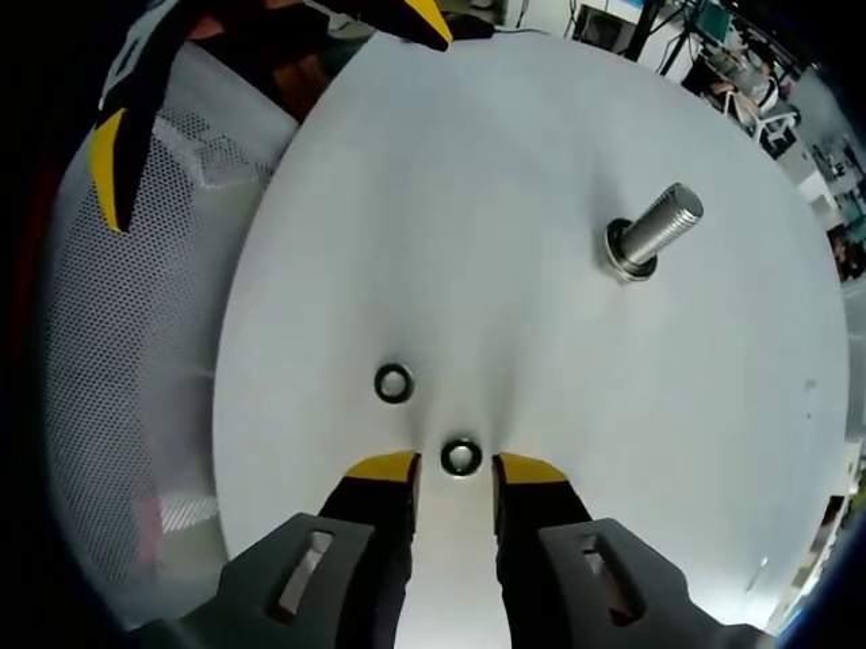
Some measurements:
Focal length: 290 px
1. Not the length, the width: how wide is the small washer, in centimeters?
1.8 cm
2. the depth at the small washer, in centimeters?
12.1 cm
